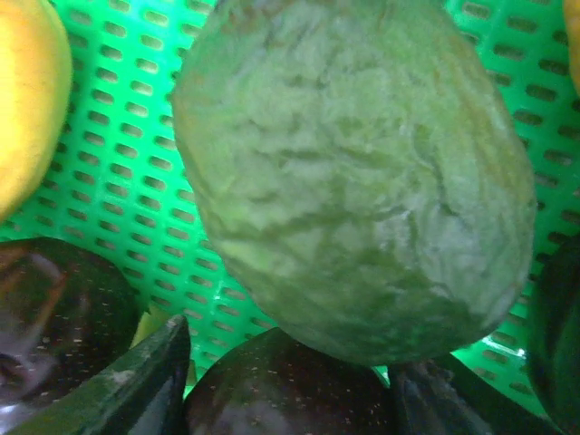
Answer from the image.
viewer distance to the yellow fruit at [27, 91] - 10 centimetres.
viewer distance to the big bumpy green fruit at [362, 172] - 5 centimetres.
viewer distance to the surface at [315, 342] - 6 centimetres.
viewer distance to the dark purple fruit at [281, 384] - 7 centimetres.
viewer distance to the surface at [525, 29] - 9 centimetres.
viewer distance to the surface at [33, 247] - 10 centimetres.
